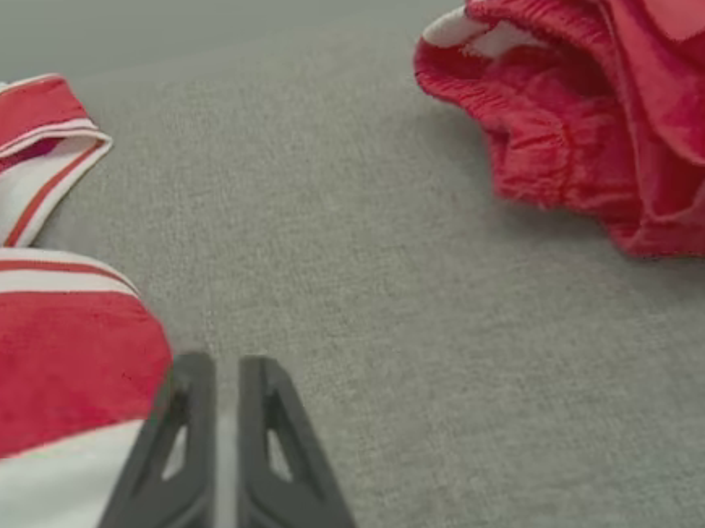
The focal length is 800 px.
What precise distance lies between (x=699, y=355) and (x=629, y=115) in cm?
6.1

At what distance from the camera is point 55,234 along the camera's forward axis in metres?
0.268

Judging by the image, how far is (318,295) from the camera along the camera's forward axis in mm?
231

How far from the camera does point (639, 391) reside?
0.648 feet

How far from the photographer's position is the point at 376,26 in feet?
1.303

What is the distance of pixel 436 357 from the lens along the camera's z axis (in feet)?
0.687

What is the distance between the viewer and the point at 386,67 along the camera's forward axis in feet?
1.157

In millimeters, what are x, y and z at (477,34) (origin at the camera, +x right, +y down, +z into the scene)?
(41, -77, 289)

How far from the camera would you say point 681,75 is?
20.9 cm

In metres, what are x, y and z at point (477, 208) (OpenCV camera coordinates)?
(0.037, -0.017, 0.259)

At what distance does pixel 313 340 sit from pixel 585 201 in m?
0.085

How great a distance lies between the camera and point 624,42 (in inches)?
8.46

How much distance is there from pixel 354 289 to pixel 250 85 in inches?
6.06

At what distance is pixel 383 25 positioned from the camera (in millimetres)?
396

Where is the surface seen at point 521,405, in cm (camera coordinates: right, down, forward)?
(3.8, 3.3, 19.5)
